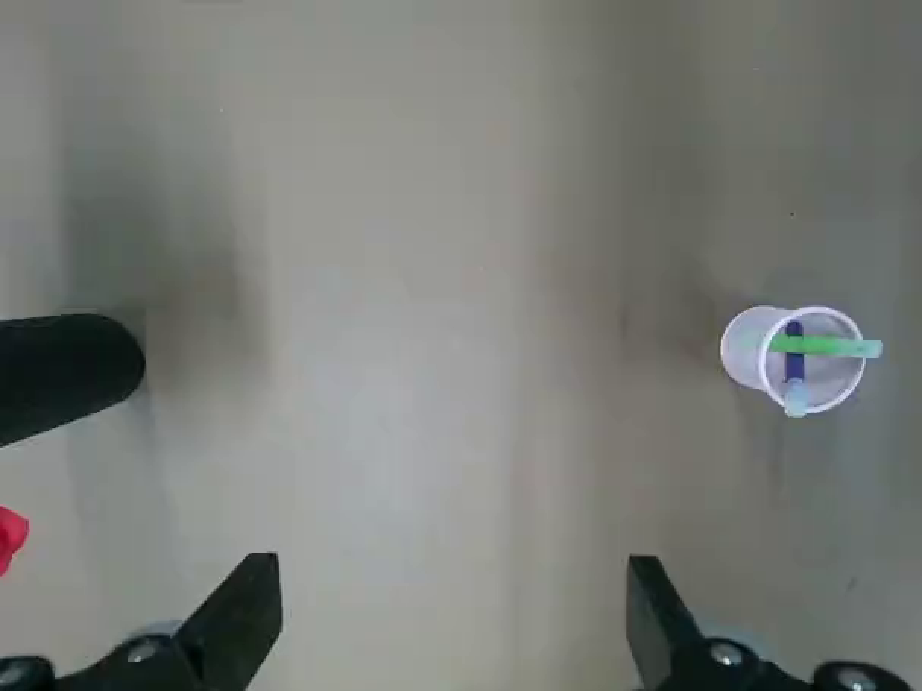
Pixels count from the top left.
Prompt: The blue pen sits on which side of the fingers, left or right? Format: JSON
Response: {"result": "right"}

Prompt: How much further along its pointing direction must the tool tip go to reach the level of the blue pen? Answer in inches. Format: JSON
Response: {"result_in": 14.0}

